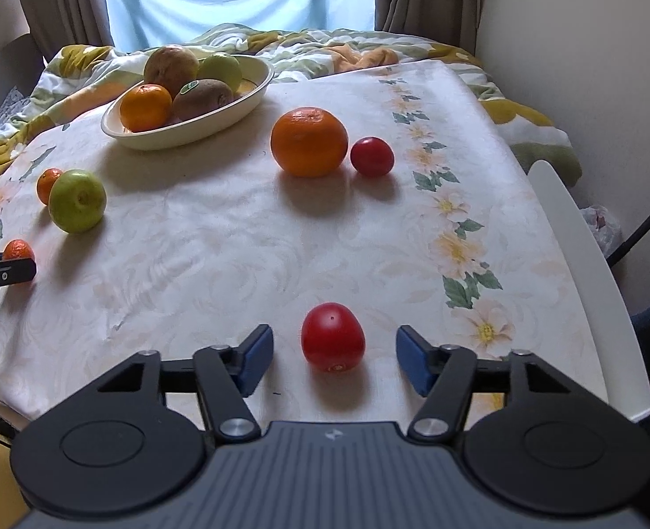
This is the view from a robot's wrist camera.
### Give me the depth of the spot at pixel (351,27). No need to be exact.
124 centimeters

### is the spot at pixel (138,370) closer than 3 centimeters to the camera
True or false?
false

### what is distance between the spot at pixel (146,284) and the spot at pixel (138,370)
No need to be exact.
12 centimeters

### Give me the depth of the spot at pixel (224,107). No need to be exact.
25 centimeters

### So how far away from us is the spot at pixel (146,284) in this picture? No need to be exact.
19 centimeters

